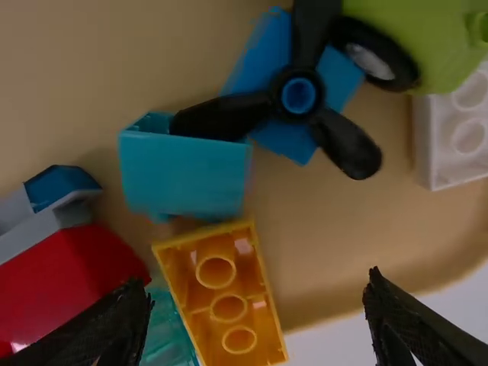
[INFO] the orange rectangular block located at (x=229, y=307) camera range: 10.7 cm.
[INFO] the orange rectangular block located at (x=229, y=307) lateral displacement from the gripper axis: 0.8 cm to the left.
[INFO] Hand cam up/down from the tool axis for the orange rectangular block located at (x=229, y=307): Down.
